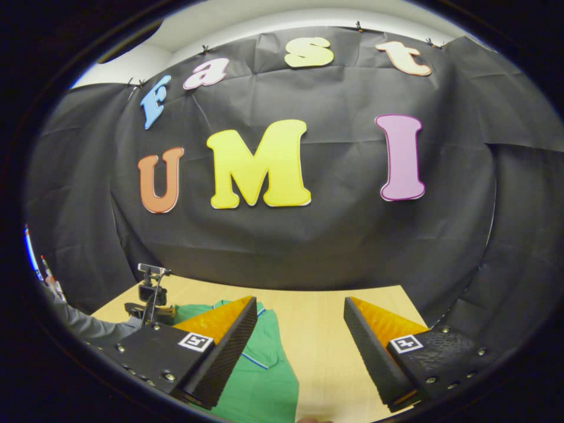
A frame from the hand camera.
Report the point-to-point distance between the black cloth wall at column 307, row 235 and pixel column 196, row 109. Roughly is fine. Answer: approximately 75 centimetres
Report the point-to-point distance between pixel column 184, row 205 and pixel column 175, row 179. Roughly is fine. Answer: approximately 14 centimetres
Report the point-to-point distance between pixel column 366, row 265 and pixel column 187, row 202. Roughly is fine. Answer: approximately 73 centimetres
